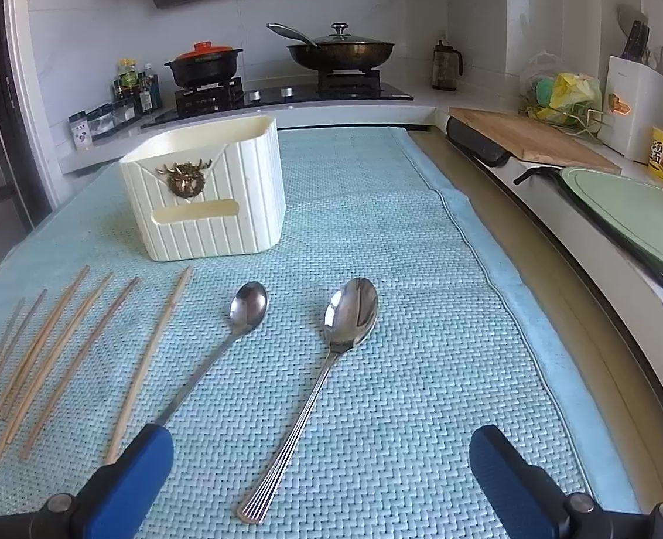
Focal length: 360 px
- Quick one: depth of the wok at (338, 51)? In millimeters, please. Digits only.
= 860
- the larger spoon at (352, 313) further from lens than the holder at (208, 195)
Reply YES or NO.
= NO
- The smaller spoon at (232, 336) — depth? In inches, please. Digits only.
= 11.0
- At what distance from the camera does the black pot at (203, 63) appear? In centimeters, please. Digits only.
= 90.0
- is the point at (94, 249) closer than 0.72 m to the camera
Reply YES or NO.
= YES
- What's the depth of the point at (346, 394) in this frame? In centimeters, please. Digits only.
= 23.2
